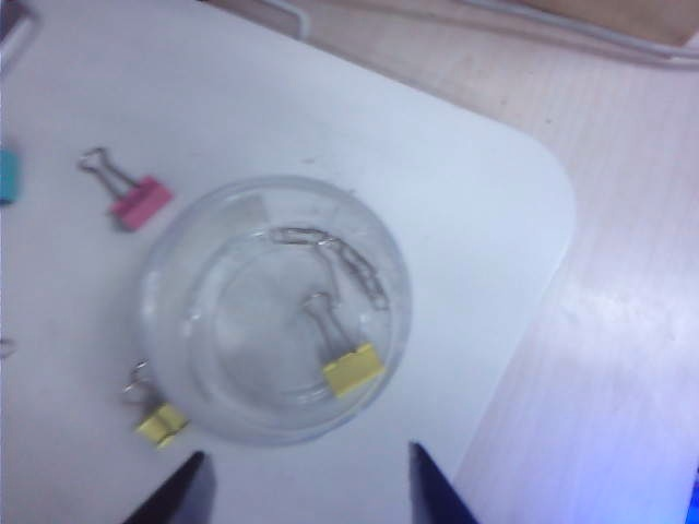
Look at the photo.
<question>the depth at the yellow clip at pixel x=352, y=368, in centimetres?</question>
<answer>23.0cm</answer>
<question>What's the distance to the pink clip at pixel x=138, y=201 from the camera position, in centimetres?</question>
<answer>24.1cm</answer>
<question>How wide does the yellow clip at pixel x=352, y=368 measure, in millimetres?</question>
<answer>15mm</answer>
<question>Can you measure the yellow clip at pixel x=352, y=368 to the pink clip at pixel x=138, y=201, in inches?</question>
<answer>5.1in</answer>
